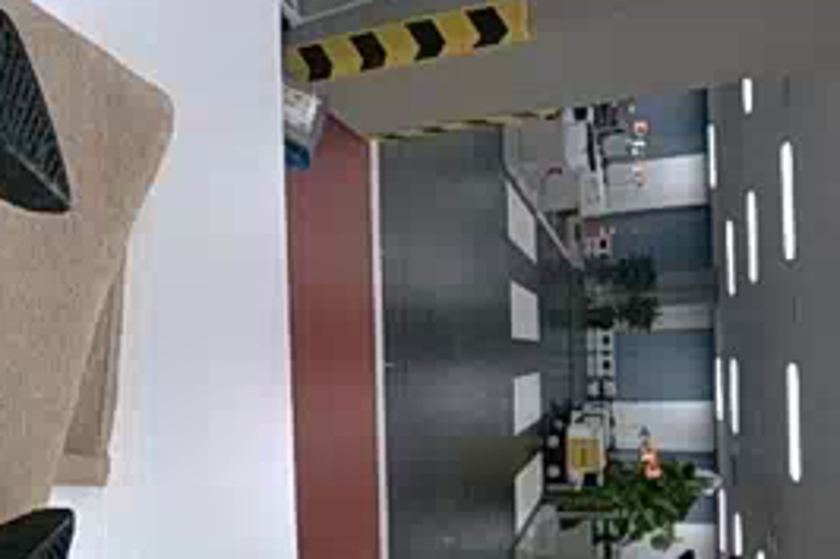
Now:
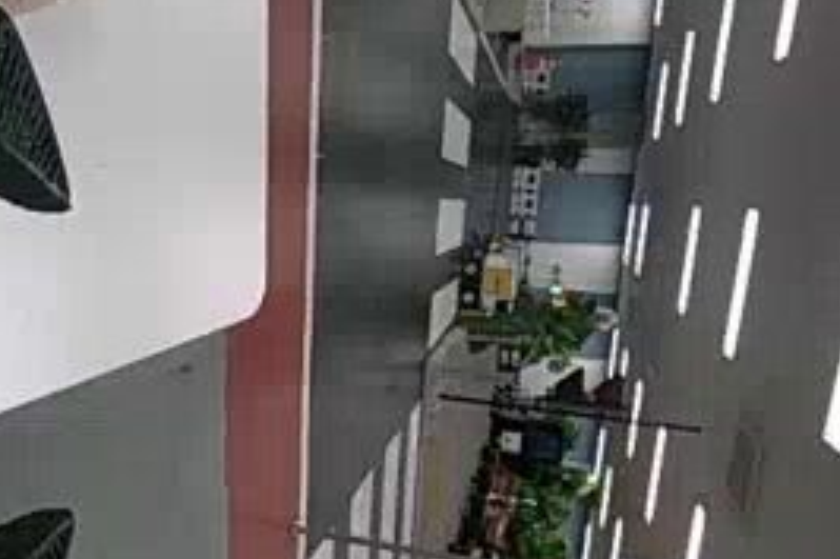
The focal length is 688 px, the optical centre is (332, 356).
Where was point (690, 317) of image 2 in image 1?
[807, 485]
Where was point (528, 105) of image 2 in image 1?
[593, 270]
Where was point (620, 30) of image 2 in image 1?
[676, 193]
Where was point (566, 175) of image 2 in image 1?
[642, 333]
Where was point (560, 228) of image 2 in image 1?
[643, 387]
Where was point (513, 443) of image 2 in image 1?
out of view
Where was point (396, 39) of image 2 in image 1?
[455, 237]
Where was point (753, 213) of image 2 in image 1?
out of view
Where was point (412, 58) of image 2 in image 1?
[472, 251]
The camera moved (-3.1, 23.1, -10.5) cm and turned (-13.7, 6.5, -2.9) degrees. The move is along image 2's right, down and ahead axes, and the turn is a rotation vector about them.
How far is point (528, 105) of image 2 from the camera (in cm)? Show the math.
Match in image 1: (593, 270)
Lens distortion: small
With the camera's turn undone = (593, 270) rotated by (13.7, -6.5, 2.9) degrees = (527, 113)
Parallax in y = 113 - 105 = 8 px, too small to triangulate
Depth by eye ≈ 1391.9 cm
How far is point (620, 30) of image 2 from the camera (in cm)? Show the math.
Match in image 1: (676, 193)
Lens distortion: small
With the camera's turn undone = (676, 193) rotated by (13.7, -6.5, 2.9) degrees = (620, 36)
Parallax in y = 36 - 30 = 6 px, too small to triangulate
Depth by eye ≈ 1316.6 cm
